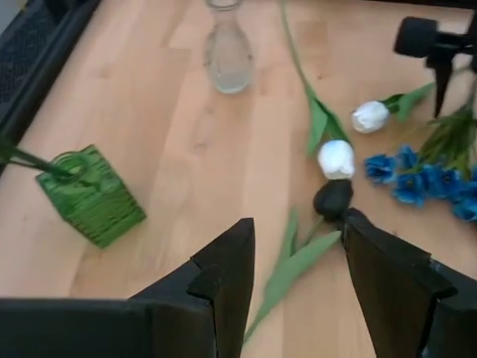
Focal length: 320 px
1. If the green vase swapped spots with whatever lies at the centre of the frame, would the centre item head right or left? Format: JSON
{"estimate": "left"}
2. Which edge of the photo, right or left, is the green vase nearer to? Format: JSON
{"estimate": "left"}
